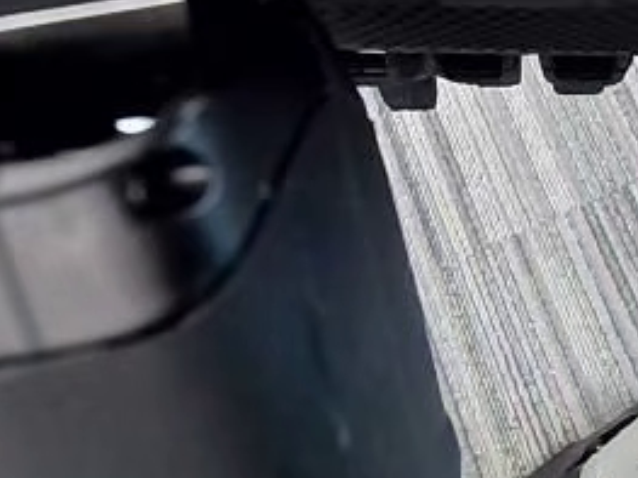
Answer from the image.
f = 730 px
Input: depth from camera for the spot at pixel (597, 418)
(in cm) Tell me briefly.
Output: Approximately 55.0 centimeters.
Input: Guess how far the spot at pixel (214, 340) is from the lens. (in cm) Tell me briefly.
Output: Looks like 4.7 centimeters.
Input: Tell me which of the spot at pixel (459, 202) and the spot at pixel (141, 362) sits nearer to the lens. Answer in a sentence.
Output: The nearer one is the spot at pixel (141, 362).
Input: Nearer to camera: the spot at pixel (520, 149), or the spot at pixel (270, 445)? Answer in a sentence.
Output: It looks like the spot at pixel (270, 445) is nearer.
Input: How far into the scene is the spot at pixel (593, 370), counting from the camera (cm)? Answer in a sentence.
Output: It's 56.0 centimeters away.
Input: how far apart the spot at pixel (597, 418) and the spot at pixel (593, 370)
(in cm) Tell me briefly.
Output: Around 3.8 centimeters, point to point.
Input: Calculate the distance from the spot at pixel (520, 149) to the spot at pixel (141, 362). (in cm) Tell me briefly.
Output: About 62.0 centimeters, straight-line.
